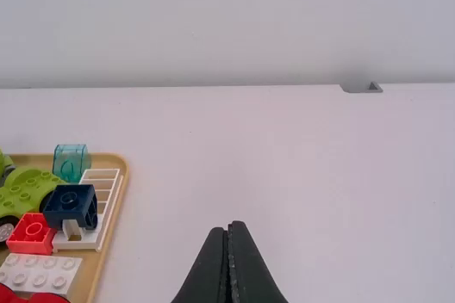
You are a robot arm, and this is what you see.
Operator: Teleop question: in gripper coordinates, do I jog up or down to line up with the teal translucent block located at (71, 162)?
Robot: down
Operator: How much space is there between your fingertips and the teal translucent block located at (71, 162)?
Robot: around 0.324 metres
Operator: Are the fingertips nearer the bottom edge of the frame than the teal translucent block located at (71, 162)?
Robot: yes
